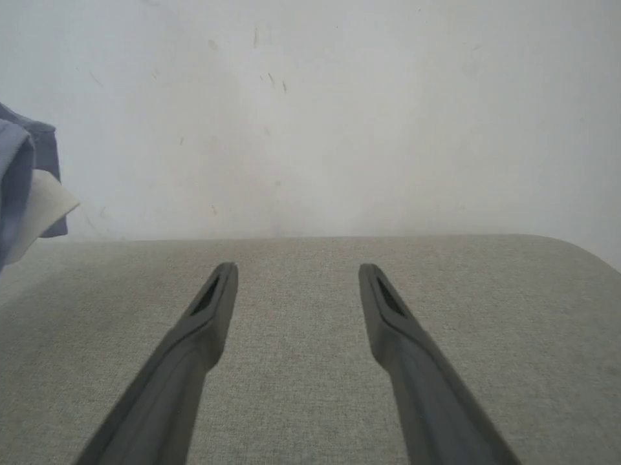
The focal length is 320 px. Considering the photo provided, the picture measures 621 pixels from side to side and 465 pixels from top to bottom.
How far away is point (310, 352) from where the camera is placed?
0.26 metres

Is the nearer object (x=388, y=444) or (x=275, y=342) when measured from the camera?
(x=388, y=444)

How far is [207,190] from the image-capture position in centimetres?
56.0

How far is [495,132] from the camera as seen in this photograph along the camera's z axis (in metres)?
0.48

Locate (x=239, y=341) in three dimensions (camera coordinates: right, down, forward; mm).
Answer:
(-60, 92, 267)

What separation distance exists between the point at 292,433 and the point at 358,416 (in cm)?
4.4

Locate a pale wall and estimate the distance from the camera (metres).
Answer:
(339, 117), 0.485 metres

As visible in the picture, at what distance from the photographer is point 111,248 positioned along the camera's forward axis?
1.453ft

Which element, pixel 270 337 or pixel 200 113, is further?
pixel 200 113

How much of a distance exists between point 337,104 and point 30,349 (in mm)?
462

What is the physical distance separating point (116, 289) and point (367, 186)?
39.0cm

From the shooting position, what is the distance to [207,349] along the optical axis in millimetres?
81

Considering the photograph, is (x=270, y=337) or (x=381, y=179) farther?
(x=381, y=179)

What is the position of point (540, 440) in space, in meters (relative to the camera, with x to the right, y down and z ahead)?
(0.142, 0.129, 0.196)

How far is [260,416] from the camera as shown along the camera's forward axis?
0.690ft

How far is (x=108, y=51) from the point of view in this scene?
17.99 inches

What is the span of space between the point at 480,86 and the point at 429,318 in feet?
1.16

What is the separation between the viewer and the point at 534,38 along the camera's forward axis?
0.42 m
